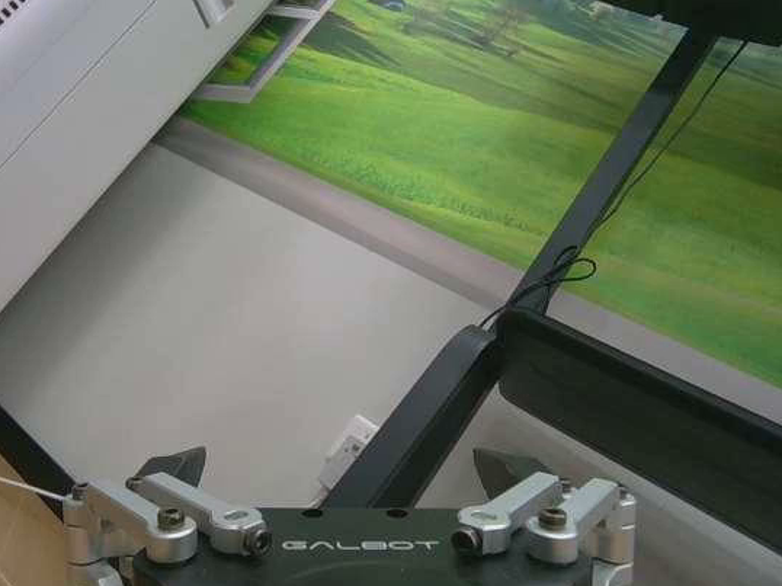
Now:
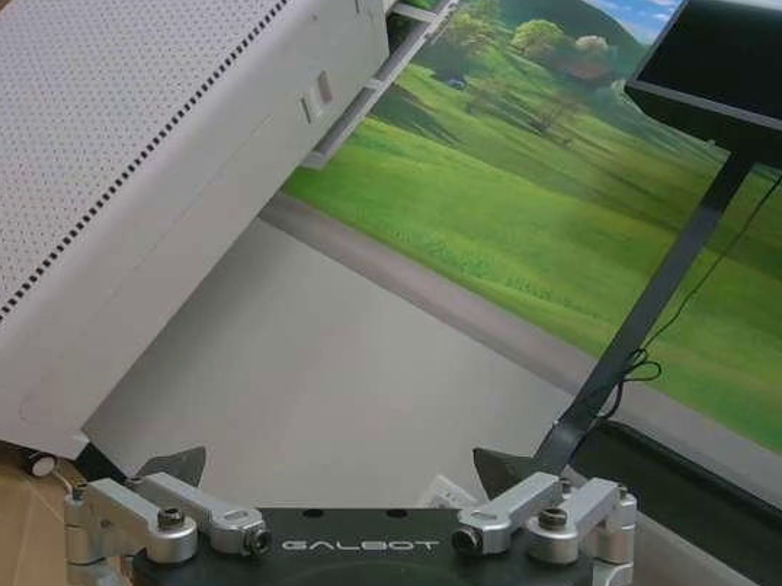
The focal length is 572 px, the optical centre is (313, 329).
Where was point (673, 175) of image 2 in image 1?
[628, 78]
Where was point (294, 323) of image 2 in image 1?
[210, 261]
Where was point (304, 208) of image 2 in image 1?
[227, 142]
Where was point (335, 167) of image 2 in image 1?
[262, 100]
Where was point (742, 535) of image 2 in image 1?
[680, 444]
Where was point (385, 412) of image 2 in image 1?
[302, 349]
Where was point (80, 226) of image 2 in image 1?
out of view
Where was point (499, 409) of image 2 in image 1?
[427, 339]
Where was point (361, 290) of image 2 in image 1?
[283, 222]
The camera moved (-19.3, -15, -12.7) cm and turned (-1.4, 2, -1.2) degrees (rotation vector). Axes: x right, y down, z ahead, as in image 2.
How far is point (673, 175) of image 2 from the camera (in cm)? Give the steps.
Match in image 1: (628, 78)
Lens distortion: small
Corrected for the turn = (628, 78) rotated by (1.4, -2, 1.2) degrees = (611, 72)
Parallax in y = 72 - 175 = -103 px
Pixels from centre = 72 - 329 = -257 px
Depth = (focal length × move down - pixels from centre × move ahead) / parallax = (572 × (-15) - (-257) × (-12.7)) / (-103) = (-8580 - 3263.9) / (-103) = -11843.9 / (-103) = 115.0 cm
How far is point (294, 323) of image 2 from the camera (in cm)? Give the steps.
Match in image 1: (210, 261)
Lens distortion: small
Corrected for the turn = (210, 261) rotated by (1.4, -2, 1.2) degrees = (190, 244)
Parallax in x = 190 - 294 = -104 px
Pixels from centre = 190 - 313 = -123 px
Depth = (focal length × move right - pixels from centre × move ahead) / parallax = (572 × (-19.3) - (-123) × (-12.7)) / (-104) = (-11039.6 - 1562.1) / (-104) = -12601.7 / (-104) = 121.2 cm
